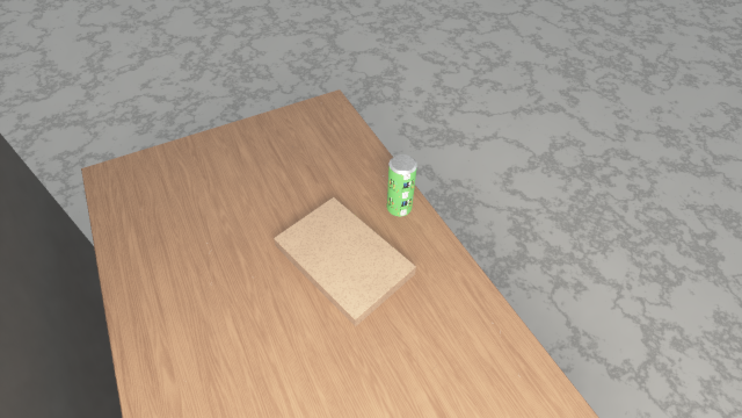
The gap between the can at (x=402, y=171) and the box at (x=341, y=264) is 6.9 cm.
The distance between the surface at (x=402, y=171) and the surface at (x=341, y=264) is 20.6 cm.
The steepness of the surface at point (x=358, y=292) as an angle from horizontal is 0°.
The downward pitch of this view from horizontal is 51°.
